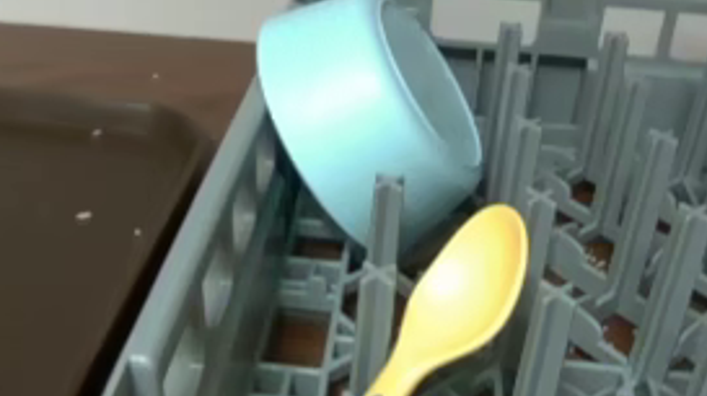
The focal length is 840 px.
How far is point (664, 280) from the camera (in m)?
0.305
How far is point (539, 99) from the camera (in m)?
0.494
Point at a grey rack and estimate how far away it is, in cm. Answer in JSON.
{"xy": [651, 146], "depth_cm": 33.3}
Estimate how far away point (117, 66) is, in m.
0.576
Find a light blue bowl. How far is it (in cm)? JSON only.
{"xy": [369, 110], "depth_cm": 31.7}
